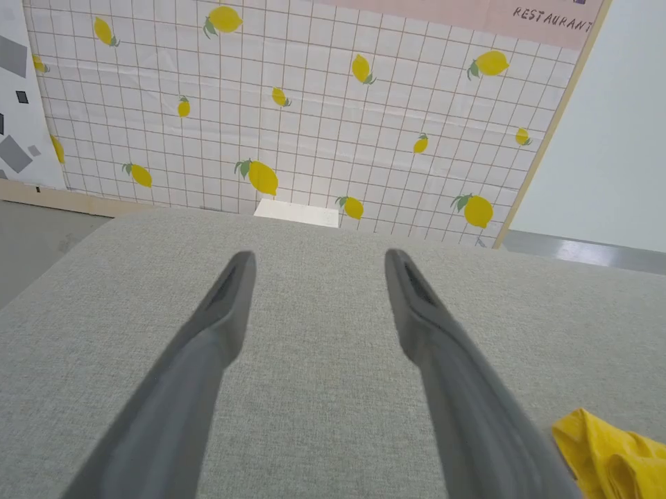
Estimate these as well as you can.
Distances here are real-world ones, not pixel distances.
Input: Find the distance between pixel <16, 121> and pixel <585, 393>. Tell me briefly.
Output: About 124.2 centimetres.
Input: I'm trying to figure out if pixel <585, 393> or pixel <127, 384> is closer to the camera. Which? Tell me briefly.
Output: pixel <127, 384>
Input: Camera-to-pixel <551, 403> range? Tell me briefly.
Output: Roughly 24.6 centimetres.
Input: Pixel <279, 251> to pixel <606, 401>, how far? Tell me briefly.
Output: About 29.6 centimetres.
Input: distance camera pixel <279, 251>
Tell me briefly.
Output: 35.6 centimetres or so.
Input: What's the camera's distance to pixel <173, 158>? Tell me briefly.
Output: Pixel <173, 158> sits about 86.6 centimetres away.
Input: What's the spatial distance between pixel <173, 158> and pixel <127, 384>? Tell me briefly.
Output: It comes to 79.6 centimetres.
